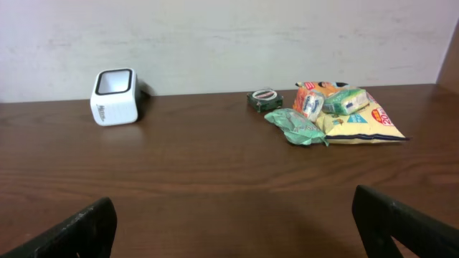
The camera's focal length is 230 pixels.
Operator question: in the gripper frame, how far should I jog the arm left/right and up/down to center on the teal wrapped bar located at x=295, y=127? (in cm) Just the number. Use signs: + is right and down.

11.5, 9.3

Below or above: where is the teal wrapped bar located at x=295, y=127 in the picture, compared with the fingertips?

above

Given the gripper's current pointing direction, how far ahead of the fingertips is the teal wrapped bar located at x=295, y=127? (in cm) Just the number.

29.3

